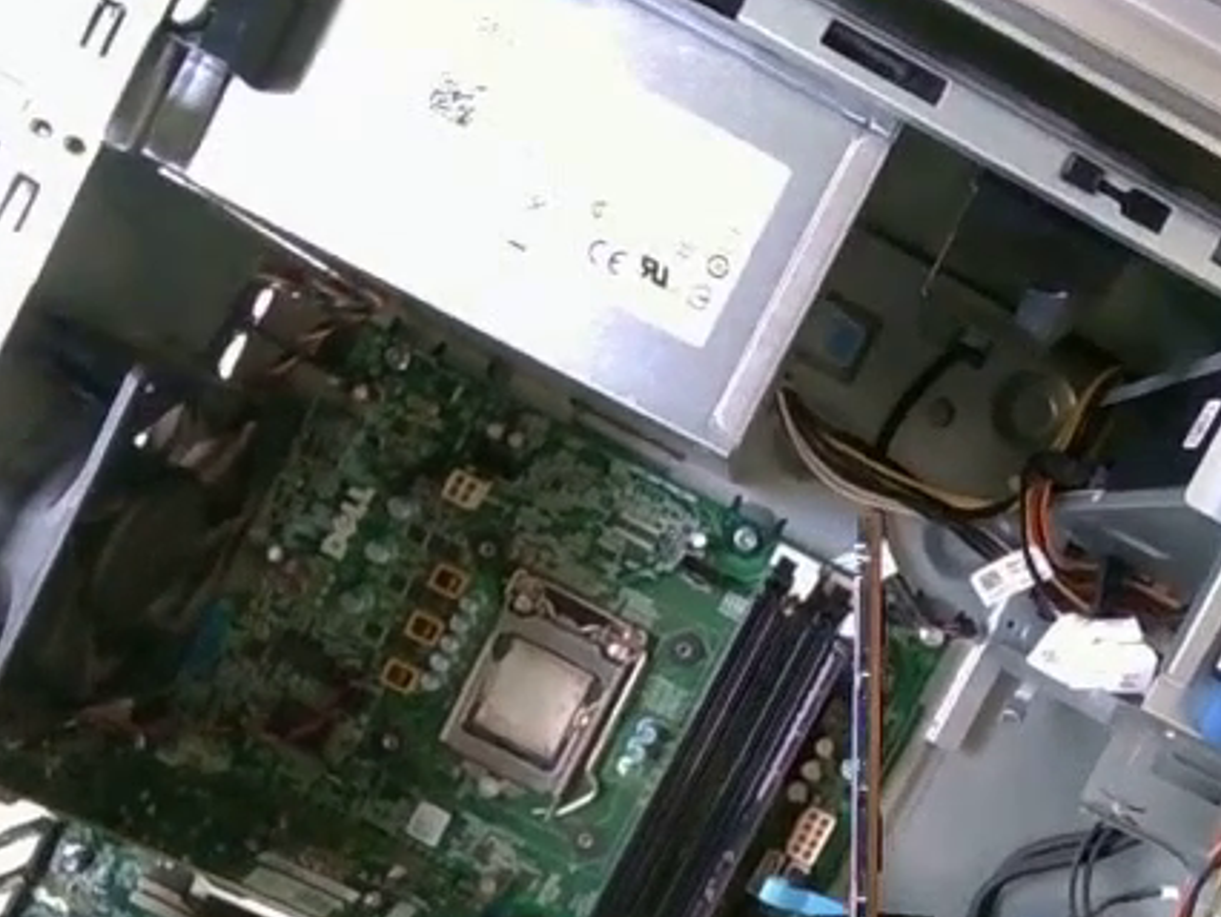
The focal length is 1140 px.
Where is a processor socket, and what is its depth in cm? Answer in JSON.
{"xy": [554, 671], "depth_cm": 38.5}
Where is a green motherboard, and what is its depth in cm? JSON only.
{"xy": [460, 649], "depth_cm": 38.7}
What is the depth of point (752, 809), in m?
0.377
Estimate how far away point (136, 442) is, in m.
0.251
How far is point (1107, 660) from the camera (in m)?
0.277
